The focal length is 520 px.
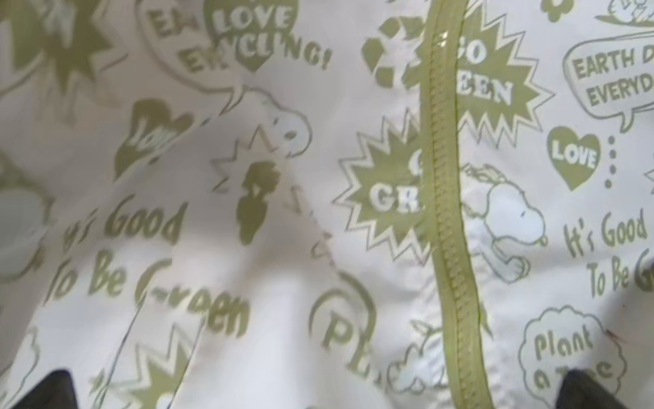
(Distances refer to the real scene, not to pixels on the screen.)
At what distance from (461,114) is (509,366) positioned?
95mm

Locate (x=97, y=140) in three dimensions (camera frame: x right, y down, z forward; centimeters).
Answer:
(-5.4, -1.4, 11.9)

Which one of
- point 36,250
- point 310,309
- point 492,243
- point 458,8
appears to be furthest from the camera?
point 492,243

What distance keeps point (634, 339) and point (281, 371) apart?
156 mm

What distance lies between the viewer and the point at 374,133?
0.20m

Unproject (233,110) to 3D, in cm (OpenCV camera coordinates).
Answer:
(-3.3, -3.1, 17.7)

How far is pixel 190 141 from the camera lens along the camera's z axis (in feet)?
0.57

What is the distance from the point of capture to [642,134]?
0.25 metres

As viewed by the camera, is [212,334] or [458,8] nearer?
[212,334]

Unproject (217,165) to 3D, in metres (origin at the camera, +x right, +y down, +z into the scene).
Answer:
(-0.037, -0.013, 0.173)

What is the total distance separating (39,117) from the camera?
0.337 ft

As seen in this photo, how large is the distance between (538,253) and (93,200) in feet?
0.59

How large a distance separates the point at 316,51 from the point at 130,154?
0.09 m

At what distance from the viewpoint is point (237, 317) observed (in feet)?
0.56

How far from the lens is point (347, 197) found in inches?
8.00

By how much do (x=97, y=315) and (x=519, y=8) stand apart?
194mm

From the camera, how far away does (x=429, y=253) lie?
211 mm

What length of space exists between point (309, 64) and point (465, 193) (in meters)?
0.08

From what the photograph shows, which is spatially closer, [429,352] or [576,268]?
[429,352]

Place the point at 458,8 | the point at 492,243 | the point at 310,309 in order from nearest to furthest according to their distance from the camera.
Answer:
the point at 310,309
the point at 458,8
the point at 492,243

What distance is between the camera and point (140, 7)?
137 mm

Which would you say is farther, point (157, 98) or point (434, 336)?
point (434, 336)

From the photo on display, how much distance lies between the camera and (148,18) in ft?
0.45
